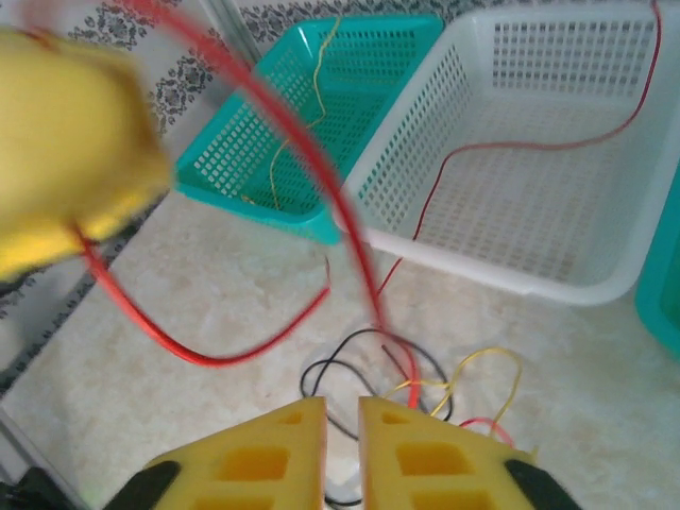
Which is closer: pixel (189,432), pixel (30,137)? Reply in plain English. Going with pixel (30,137).
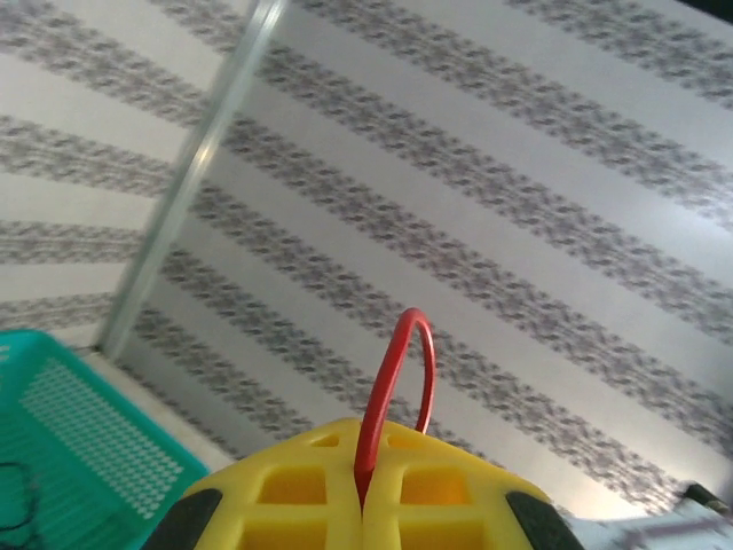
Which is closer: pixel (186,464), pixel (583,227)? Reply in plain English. Going with pixel (186,464).
